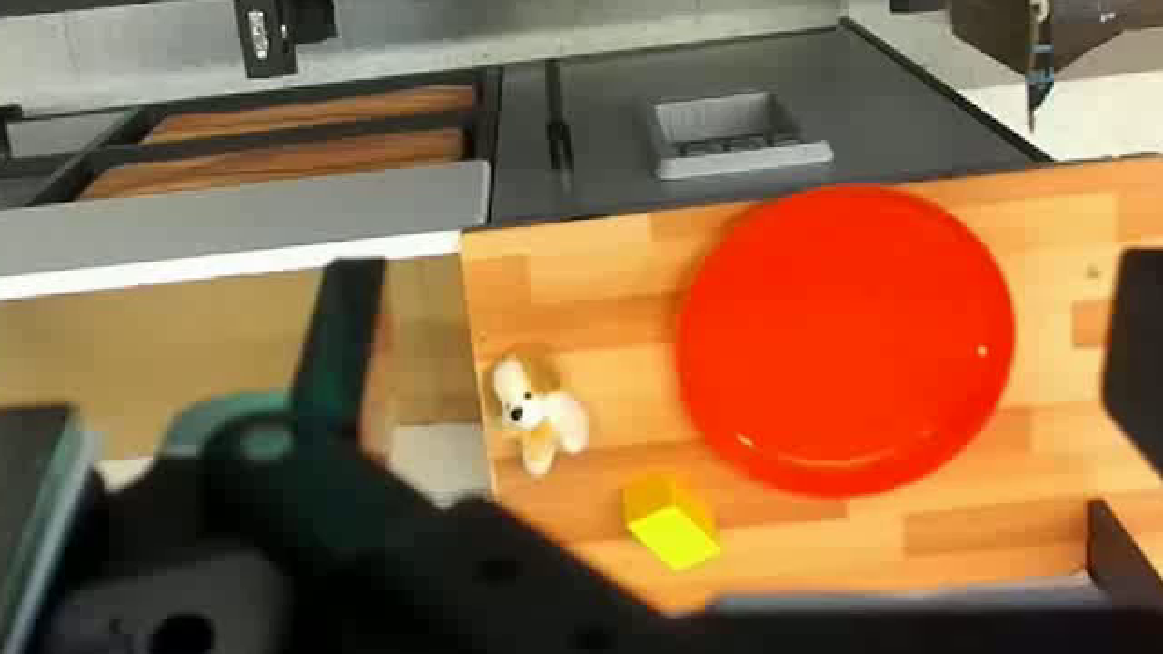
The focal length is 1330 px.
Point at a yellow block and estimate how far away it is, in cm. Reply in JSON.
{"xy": [671, 520], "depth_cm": 71.7}
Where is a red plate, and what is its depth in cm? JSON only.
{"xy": [849, 311], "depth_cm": 71.5}
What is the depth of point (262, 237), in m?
0.778
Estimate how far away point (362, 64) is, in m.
1.278
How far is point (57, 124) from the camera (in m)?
1.178
